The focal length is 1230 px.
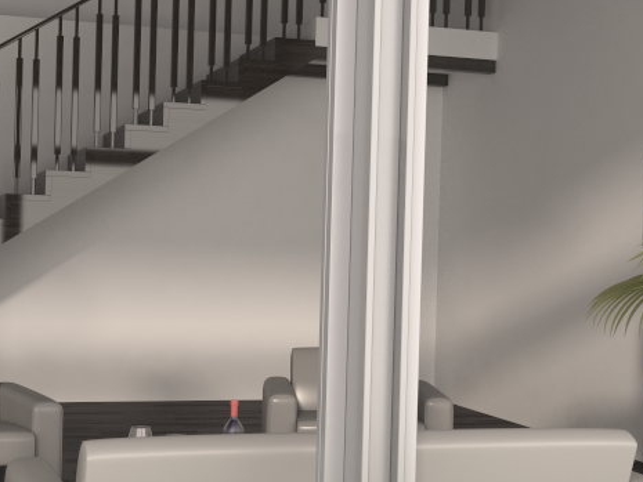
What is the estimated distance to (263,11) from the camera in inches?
357

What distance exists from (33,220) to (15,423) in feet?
9.81

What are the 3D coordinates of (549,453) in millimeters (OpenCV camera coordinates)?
(724, 677, 3907)

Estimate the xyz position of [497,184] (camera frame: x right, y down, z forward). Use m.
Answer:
(1.37, -0.44, 9.60)

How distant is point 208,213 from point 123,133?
4.59 feet

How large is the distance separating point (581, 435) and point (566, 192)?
4827mm

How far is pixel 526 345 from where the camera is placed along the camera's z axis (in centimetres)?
909

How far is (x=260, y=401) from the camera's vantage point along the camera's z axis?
394 inches

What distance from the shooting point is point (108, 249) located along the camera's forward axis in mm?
9689

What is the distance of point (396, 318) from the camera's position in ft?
10.5

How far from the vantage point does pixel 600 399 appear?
319 inches

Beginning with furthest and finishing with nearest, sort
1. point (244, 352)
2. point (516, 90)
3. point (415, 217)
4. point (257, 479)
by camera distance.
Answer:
point (244, 352) > point (516, 90) > point (257, 479) > point (415, 217)

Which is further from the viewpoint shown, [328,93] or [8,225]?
[8,225]

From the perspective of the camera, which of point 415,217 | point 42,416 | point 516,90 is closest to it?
point 415,217

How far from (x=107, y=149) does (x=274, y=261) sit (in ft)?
6.62

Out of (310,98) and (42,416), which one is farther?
(310,98)

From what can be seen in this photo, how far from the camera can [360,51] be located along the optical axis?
10.6 ft

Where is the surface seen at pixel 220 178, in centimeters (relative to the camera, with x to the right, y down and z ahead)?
(-82, -51, 998)

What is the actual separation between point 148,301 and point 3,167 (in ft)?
5.09

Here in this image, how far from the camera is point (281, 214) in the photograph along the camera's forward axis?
33.3 ft

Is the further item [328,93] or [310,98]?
[310,98]

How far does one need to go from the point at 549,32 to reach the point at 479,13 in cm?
90

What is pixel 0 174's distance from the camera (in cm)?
942
